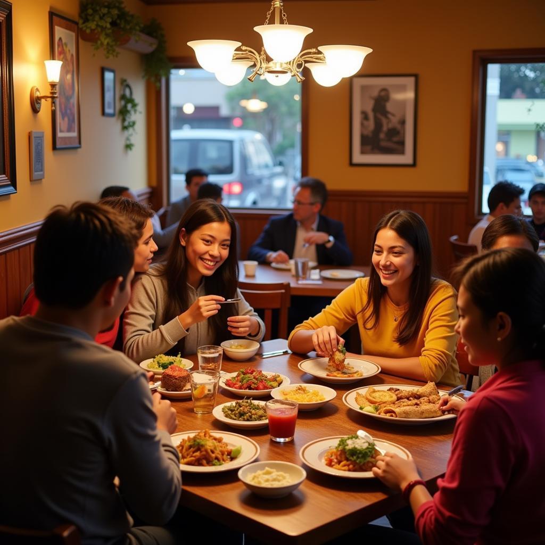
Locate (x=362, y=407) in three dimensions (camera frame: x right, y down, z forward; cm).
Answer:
(26, 39, 204)

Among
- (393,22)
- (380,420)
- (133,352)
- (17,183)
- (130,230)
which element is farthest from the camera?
(393,22)

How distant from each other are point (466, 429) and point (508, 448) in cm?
9

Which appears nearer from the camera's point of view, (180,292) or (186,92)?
(180,292)

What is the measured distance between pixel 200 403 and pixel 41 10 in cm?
315

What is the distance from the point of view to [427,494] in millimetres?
1548

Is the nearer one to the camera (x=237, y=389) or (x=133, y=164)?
(x=237, y=389)

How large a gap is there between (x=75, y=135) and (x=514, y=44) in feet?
11.9

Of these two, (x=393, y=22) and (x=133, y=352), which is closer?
(x=133, y=352)

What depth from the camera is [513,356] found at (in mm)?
1464

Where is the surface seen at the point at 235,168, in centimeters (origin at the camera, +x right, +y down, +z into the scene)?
(-36, -100, 672)

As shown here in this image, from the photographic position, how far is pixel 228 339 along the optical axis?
2.84m

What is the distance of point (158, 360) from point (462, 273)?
123 centimetres

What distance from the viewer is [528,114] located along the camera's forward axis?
606cm

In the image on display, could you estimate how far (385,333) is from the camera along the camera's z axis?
104 inches

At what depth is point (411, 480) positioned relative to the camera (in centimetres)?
157

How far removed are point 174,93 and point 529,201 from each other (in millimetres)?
3397

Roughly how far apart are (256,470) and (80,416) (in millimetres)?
515

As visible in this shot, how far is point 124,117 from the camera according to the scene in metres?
5.72

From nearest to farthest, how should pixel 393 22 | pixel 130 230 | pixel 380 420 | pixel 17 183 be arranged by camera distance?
pixel 130 230
pixel 380 420
pixel 17 183
pixel 393 22

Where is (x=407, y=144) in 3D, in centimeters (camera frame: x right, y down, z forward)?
(118, -111, 609)

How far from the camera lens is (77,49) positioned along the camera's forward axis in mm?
4754

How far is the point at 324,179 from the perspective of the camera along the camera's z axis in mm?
6273
